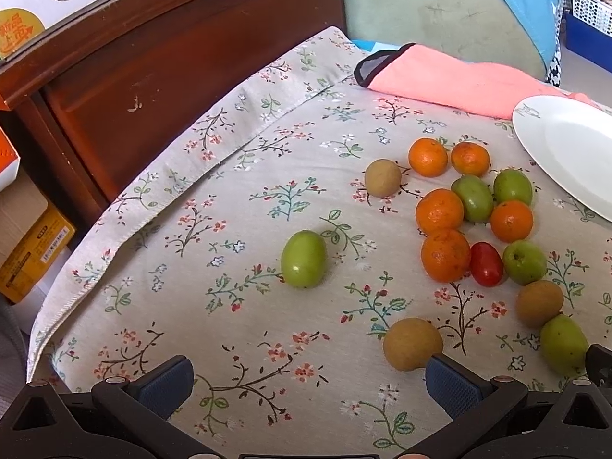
The estimated width of the green fruit at (303,259) is 0.027 metres.
The green fruit at (303,259) is at a depth of 0.209 metres.
Looking through the camera, the plate is about 0.250 metres away.
